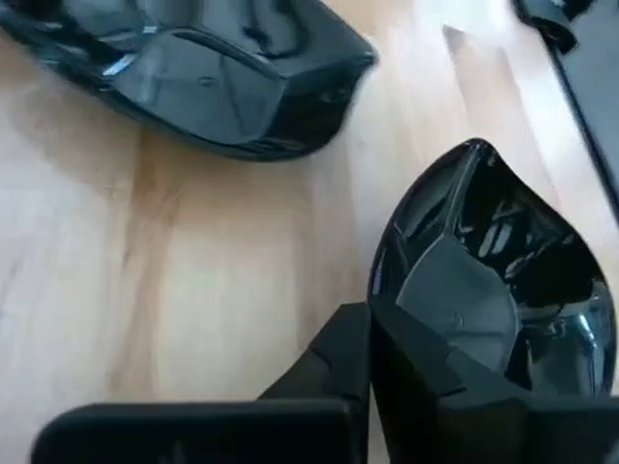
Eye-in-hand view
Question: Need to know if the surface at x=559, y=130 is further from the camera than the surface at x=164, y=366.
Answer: Yes.

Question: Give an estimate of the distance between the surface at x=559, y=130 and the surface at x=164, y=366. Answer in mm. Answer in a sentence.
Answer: They're about 235 mm apart.

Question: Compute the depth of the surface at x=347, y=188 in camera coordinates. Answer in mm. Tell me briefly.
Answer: Roughly 146 mm from the viewpoint.

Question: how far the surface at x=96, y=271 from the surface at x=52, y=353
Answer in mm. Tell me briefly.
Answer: Around 20 mm, point to point.

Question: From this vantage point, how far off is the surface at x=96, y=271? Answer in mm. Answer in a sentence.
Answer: It's roughly 102 mm from the lens.

